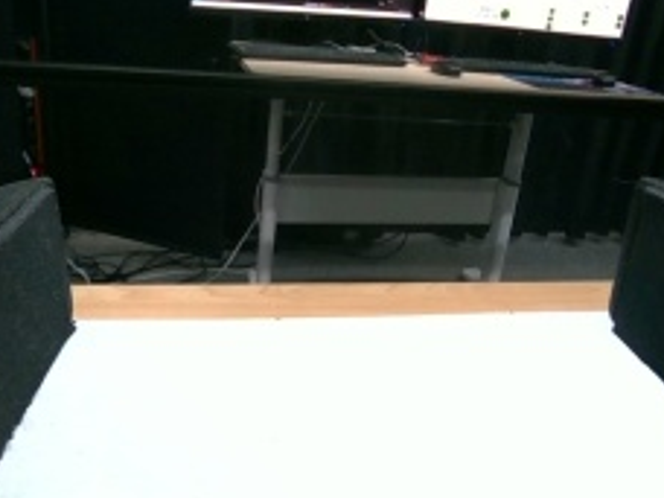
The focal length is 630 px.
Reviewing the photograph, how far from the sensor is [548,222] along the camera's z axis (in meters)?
2.716

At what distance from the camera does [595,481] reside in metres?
0.365

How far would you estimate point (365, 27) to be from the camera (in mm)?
1872

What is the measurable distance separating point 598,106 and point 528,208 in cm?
136.6

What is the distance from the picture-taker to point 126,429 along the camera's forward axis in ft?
1.162

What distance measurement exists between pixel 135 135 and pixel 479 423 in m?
2.018

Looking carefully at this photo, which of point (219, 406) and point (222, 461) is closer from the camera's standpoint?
point (222, 461)

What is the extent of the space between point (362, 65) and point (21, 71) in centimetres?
84.4

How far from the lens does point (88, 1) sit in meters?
1.961

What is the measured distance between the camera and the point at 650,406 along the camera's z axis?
0.442 m

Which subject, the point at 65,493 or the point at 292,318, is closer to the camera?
the point at 65,493

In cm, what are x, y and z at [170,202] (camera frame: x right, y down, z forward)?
(-59.5, -17.1, 227.7)

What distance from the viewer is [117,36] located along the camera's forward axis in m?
2.006

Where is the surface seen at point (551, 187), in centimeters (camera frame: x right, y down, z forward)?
(90.1, -25.3, 265.6)

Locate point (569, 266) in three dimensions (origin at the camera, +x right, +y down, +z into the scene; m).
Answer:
(0.902, 0.066, 2.473)

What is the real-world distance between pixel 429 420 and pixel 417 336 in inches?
4.12

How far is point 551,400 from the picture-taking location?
0.435 meters

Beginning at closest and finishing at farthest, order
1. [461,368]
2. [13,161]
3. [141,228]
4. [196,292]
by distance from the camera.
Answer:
[461,368] < [196,292] < [13,161] < [141,228]

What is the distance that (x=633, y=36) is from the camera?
2.380m

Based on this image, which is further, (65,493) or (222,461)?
(222,461)

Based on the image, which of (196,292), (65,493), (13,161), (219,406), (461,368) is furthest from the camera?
(13,161)

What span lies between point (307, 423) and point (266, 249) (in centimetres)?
157.1

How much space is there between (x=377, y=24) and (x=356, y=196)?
20.48 inches
